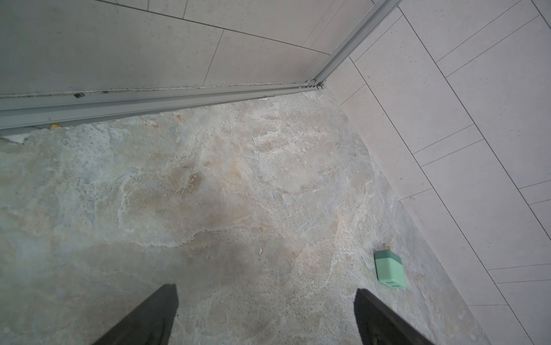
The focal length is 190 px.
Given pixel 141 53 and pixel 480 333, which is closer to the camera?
pixel 141 53

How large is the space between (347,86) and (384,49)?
0.110m

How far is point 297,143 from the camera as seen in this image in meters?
0.318

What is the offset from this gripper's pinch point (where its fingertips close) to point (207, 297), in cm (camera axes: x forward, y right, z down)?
(5.9, -4.9, 3.7)

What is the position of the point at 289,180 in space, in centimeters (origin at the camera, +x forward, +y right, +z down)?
(26.9, 3.1, 0.0)

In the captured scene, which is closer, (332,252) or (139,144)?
(139,144)

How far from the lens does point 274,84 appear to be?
0.428 metres

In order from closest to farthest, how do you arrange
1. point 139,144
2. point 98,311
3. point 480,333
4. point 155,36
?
point 98,311, point 139,144, point 155,36, point 480,333

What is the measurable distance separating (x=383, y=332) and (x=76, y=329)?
0.160 meters

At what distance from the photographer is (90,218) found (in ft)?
0.439

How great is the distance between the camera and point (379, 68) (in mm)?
501

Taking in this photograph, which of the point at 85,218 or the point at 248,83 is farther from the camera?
the point at 248,83

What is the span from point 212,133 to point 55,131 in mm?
125

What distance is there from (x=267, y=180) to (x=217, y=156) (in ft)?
0.222

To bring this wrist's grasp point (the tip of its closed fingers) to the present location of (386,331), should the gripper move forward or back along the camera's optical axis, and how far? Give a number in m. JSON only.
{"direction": "back", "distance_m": 0.025}

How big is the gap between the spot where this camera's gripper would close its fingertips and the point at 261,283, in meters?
0.099

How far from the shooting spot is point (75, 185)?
0.136 metres

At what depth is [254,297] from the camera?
17.6 cm

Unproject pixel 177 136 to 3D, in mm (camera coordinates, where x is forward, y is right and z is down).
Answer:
(198, -93, -42)

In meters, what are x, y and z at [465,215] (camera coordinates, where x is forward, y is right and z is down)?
(0.486, 0.501, 0.082)

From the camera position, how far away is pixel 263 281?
7.38 inches

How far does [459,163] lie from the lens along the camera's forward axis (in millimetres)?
465

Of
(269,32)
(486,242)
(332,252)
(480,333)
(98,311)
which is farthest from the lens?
(486,242)

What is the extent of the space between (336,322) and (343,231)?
0.115m

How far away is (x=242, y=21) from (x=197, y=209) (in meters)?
0.238

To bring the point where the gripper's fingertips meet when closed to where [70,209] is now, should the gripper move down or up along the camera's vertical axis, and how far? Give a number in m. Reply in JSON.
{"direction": "up", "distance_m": 0.033}

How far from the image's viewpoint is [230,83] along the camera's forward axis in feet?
1.139
